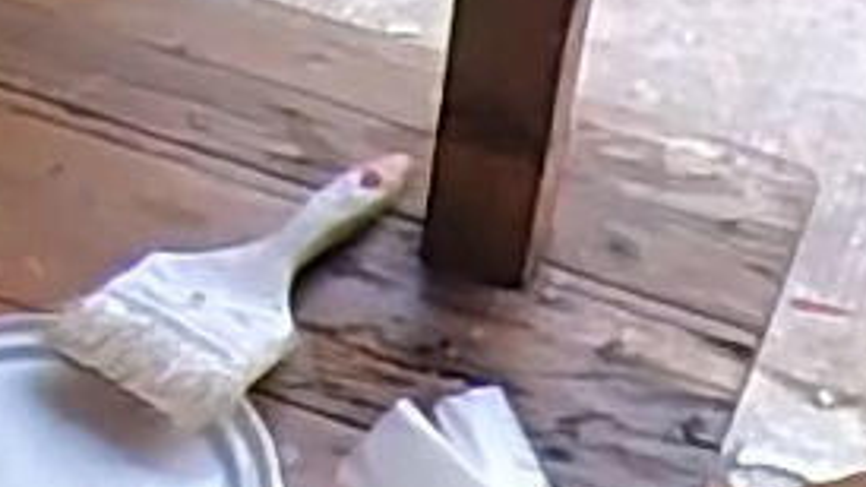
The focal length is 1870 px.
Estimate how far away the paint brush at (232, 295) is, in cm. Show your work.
Edge pixels: (73, 366), (411, 164)
Physical size parallel to the image plane: about 16.1 cm
Size in pixels = sqrt((411 - 73)^2 + (366 - 164)^2) = 394 px
Distance from the camera = focal length * physical size / size in pixels = 1870 * 16.1 / 394 = 76.4 cm
